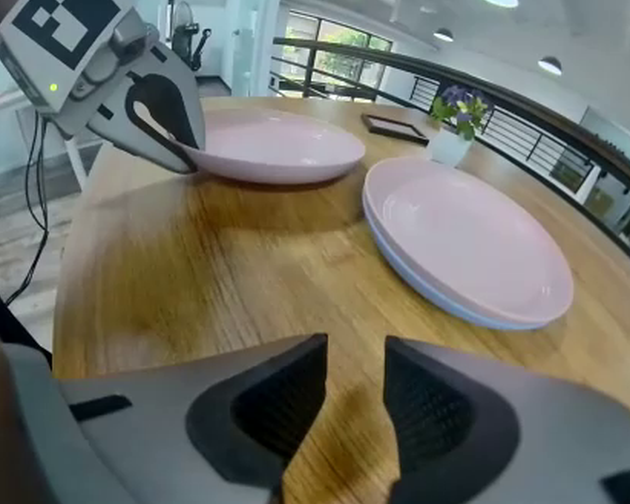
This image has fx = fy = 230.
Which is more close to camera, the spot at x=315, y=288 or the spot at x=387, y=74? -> the spot at x=315, y=288
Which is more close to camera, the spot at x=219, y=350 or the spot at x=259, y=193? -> the spot at x=219, y=350
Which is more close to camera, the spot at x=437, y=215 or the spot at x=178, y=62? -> the spot at x=178, y=62
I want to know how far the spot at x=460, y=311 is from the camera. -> 143 mm
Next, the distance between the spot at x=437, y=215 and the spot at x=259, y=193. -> 209 mm
